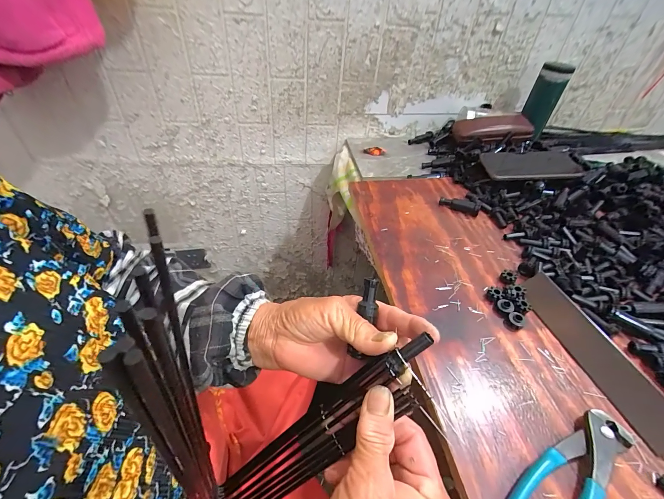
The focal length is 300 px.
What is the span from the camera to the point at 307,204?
88.6 centimetres

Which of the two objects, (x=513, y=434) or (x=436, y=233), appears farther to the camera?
(x=436, y=233)

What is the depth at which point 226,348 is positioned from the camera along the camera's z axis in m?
0.251

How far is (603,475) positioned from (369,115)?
28.72 inches

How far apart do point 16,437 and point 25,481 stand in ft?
0.061

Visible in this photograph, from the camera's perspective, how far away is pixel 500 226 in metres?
0.491

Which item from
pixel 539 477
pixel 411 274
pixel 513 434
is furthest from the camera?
pixel 411 274

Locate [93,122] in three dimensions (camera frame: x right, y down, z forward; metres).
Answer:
(-0.518, -0.274, 0.642)

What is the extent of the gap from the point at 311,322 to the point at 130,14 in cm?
65.8

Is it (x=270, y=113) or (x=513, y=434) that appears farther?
(x=270, y=113)

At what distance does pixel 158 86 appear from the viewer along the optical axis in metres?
0.613

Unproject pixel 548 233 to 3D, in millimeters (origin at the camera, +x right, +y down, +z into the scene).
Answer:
(333, -24, 456)

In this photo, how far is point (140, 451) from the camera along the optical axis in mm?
182

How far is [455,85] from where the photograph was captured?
2.369 feet

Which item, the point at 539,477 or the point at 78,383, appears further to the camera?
the point at 539,477

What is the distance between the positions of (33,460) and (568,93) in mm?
1089

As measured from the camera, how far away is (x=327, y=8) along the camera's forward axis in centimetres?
57.9

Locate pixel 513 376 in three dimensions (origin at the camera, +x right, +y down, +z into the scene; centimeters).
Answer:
(18.5, 12.9, 30.2)

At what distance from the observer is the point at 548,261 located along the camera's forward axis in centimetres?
41.2

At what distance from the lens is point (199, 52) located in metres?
0.589

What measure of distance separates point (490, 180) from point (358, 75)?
368 mm

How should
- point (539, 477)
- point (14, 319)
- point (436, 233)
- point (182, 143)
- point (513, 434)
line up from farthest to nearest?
point (182, 143) > point (436, 233) > point (513, 434) > point (539, 477) > point (14, 319)

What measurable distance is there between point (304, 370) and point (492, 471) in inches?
6.89
